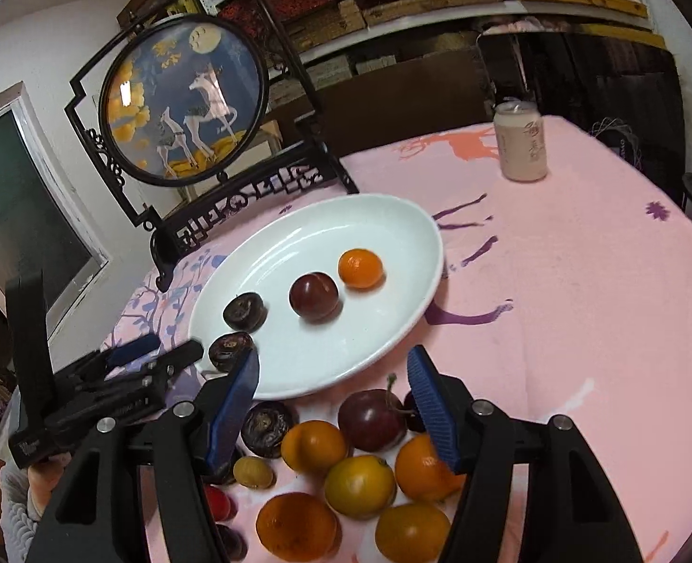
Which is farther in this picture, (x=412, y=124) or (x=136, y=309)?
(x=412, y=124)

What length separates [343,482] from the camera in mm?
123

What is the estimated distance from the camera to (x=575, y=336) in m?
0.148

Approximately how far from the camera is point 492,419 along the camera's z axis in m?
0.068

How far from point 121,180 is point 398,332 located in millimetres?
535

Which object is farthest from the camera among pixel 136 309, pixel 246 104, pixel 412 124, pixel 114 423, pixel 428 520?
pixel 412 124

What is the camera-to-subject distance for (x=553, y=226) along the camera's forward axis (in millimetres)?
223

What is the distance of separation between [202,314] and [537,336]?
0.305 m

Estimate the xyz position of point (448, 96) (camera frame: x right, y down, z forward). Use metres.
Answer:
(0.375, -0.663, 0.849)

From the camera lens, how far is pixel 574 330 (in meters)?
0.151

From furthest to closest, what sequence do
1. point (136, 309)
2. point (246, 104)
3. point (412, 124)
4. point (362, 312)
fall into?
point (412, 124) > point (136, 309) > point (246, 104) > point (362, 312)

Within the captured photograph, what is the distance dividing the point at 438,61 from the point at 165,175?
946 mm

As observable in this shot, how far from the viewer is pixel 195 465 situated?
0.055 meters

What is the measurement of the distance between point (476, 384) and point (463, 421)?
105 millimetres

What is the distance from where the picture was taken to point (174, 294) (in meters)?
0.418

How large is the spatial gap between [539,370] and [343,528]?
15.1 cm

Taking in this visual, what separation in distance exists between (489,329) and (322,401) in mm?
128

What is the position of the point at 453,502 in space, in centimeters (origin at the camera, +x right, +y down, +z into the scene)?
(5.8, 11.7, 11.4)

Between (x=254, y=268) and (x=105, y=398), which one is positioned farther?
(x=254, y=268)

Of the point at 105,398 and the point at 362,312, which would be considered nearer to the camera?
the point at 105,398

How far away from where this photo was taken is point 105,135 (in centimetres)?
32.5

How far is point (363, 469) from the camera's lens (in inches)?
4.91

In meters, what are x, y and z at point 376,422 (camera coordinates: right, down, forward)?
(0.017, 0.075, 0.143)
